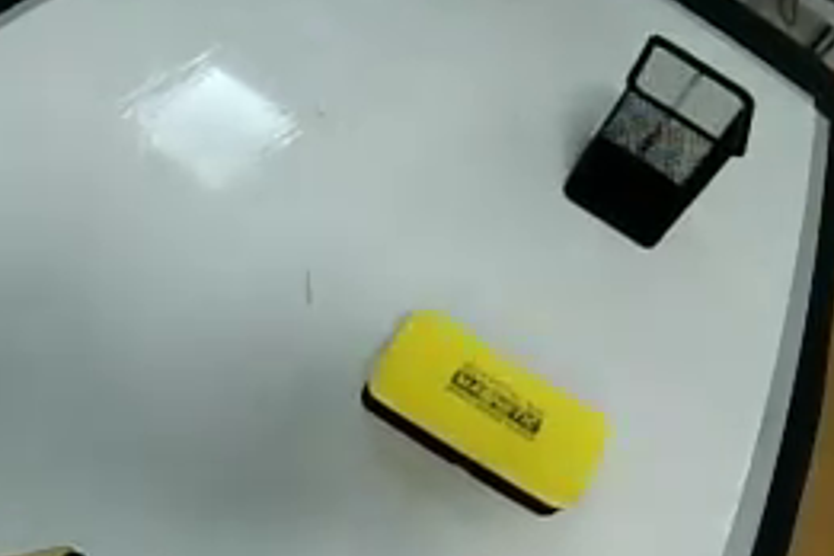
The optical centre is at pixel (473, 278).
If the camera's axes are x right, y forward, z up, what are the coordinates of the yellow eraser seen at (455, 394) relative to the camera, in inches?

[-0.2, 11.6, -2.1]

